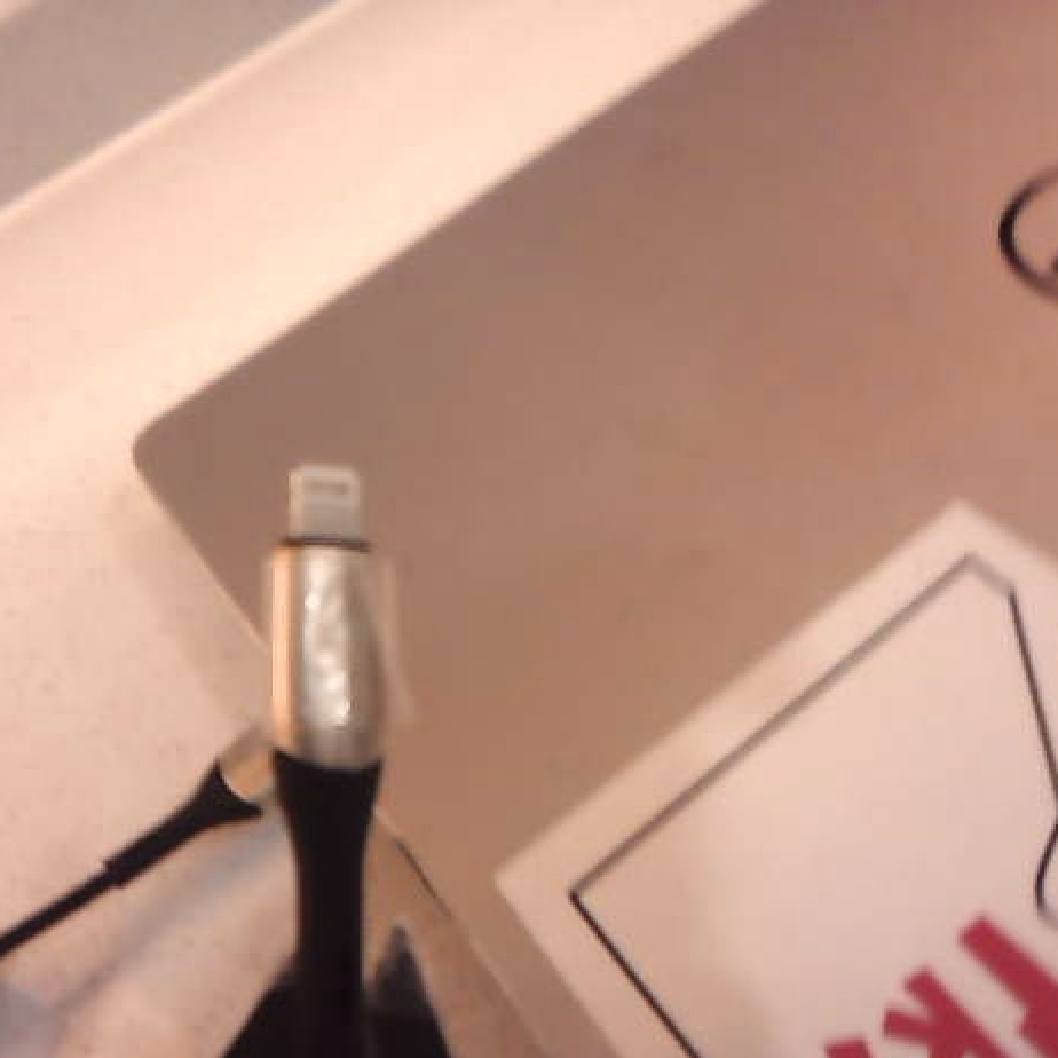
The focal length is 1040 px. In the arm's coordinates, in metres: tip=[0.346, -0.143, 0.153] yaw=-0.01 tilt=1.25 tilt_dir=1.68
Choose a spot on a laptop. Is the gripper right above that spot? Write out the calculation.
Laptop: pixel (832, 287)
Spot straight below the gripper: (350, 968)
Offset right in the picture: about 0.069 m
Offset up in the picture: about 0.132 m
Picture right, in the arm's axes = (cos(yaw), sin(yaw)) = (cos(-0.01), sin(-0.01)) = (1.000, -0.010)
Picture up, in the arm's axes = (-sin(yaw), cos(yaw)) = (0.010, 1.000)
Move = offset right * picture right + offset up * picture up = 0.069 * (1.000, -0.010) + 0.132 * (0.010, 1.000) = (0.070, 0.131) m
New position = tip + move = (0.346, -0.143) + (0.070, 0.131) = (0.416, -0.012) m
Distance to move = sqrt(0.070^2 + 0.131^2) = 0.149 m
Lined up (within 0.02 m)? 0.149 >= 0.02, so no
